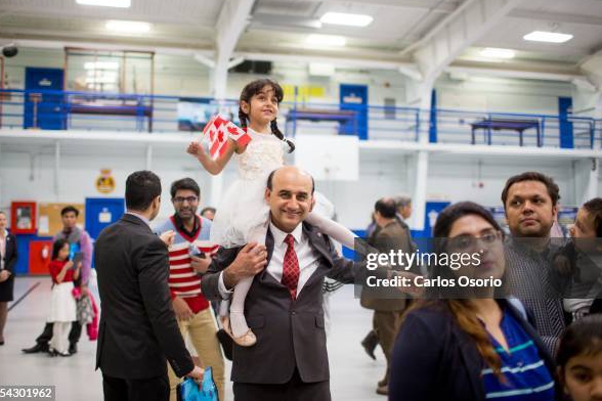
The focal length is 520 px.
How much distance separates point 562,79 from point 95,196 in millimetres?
16148

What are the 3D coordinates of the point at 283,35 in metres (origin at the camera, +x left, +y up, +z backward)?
(0.59, 5.42, -17.13)

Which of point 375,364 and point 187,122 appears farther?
point 187,122

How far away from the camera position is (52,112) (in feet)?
55.8

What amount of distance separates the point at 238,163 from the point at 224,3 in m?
12.2

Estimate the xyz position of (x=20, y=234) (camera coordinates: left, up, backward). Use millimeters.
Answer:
(8619, -1056, -16063)

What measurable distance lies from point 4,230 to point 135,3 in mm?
8357

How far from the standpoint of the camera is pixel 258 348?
97.7 inches

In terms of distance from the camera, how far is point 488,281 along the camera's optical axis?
5.84 ft

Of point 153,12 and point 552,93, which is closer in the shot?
point 153,12

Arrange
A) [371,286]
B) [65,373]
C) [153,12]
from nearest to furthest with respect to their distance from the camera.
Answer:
[371,286]
[65,373]
[153,12]

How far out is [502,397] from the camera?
163 cm

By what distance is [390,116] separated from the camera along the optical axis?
759 inches

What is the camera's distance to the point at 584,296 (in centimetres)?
250

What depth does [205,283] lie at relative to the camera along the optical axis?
2.66 meters

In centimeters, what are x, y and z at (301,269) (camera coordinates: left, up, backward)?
(0, -34, -260)

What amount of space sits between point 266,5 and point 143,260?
508 inches

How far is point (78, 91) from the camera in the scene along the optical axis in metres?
15.0

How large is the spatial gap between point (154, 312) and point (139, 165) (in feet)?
48.6

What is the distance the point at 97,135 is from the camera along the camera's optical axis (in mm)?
14811

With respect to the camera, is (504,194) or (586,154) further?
(586,154)

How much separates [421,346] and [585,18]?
16.0 meters

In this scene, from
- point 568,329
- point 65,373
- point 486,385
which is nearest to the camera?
point 486,385
